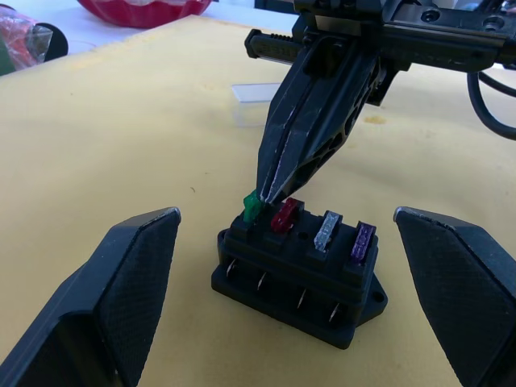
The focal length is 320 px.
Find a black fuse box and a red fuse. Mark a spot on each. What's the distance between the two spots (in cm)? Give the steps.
Black fuse box: at (314, 290), depth: about 12.6 cm
Red fuse: at (282, 223), depth: about 13.1 cm
Gap across the image: about 2.9 cm
Depth gap = 13.1 - 12.6 = 0.5 cm
Distance = sqrt(gap across the image^2 + depth gap^2) = sqrt(2.9^2 + 0.5^2) = 2.9 cm
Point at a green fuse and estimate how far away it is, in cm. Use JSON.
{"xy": [253, 205], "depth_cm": 13.7}
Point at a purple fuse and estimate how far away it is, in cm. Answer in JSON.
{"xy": [366, 230], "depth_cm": 12.9}
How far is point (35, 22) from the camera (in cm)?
36.5
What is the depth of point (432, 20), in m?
0.12
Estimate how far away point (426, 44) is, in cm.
11.9
